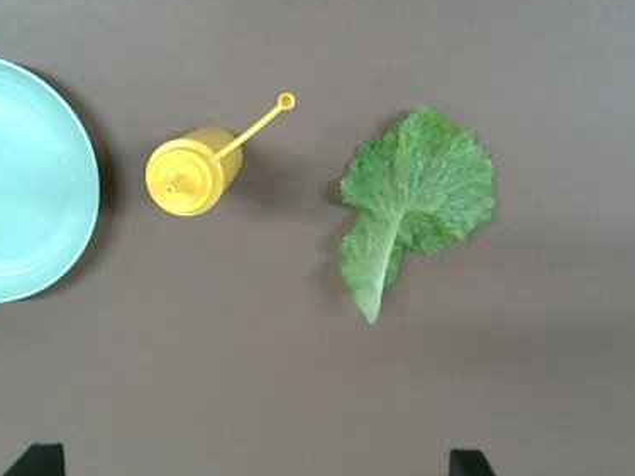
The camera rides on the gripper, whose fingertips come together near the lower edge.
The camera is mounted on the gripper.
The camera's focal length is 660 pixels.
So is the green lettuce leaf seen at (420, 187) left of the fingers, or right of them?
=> Right.
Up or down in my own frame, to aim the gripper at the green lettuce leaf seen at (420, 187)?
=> In the end effector's frame, pointing straight at the green lettuce leaf seen at (420, 187) requires the gripper to move up.
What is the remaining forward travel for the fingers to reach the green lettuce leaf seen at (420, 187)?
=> The green lettuce leaf seen at (420, 187) is 36.6 centimetres ahead.
